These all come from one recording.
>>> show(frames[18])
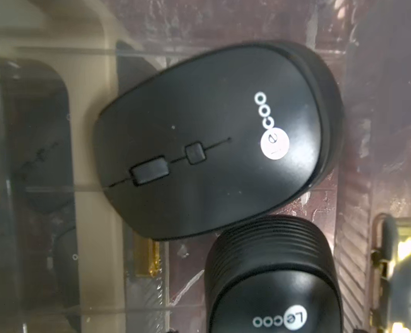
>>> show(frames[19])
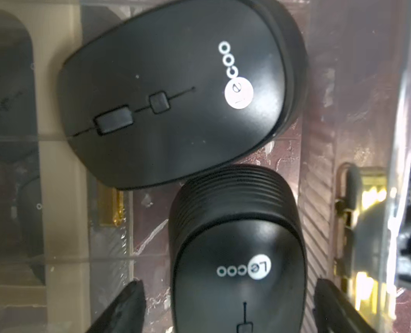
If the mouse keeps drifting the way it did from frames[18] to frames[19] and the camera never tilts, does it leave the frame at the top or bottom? top
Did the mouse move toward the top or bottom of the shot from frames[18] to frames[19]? top
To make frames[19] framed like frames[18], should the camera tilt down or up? up
